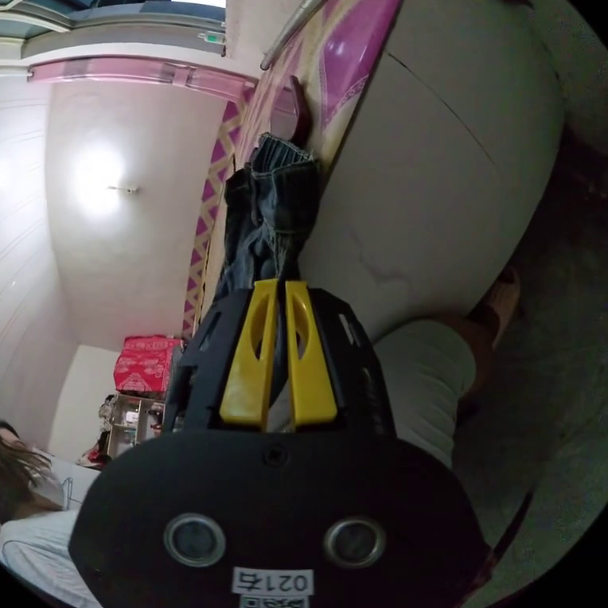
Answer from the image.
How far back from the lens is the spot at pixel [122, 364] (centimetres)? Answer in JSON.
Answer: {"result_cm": 297}
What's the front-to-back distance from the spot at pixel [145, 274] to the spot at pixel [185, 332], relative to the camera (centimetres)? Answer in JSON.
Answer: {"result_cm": 93}
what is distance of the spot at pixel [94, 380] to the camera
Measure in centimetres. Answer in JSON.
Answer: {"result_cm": 270}
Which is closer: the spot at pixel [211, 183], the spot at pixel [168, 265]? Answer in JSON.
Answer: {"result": "spot at pixel [211, 183]"}
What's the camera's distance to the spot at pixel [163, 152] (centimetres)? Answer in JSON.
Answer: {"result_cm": 177}
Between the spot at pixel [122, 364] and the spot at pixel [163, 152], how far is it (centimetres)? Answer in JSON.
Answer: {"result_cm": 337}
